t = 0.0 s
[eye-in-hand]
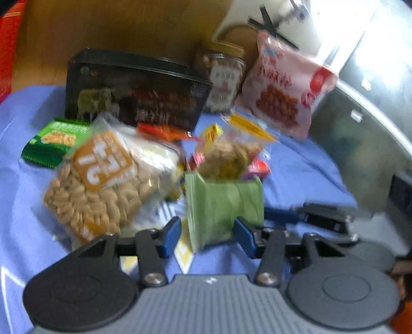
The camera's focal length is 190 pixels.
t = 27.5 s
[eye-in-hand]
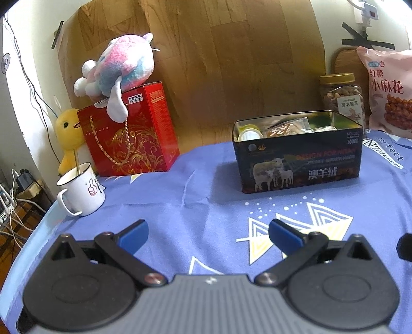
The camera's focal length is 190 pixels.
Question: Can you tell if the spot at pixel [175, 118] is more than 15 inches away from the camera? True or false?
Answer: True

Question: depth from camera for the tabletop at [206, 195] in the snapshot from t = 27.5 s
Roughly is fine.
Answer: Approximately 11 inches

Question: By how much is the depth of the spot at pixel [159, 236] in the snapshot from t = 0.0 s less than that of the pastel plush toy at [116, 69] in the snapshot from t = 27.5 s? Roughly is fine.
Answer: 7 inches

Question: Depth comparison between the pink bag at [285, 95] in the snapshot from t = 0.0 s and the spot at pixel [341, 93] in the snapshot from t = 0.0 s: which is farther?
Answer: The spot at pixel [341, 93] in the snapshot from t = 0.0 s

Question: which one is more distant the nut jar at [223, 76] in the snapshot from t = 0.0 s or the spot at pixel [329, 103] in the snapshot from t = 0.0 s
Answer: The spot at pixel [329, 103] in the snapshot from t = 0.0 s

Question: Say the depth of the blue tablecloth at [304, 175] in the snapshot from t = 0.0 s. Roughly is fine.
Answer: Approximately 14 inches

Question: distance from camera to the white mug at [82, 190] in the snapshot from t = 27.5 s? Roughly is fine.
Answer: Approximately 12 inches

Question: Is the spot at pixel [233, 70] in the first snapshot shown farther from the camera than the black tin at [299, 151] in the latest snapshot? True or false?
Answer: True

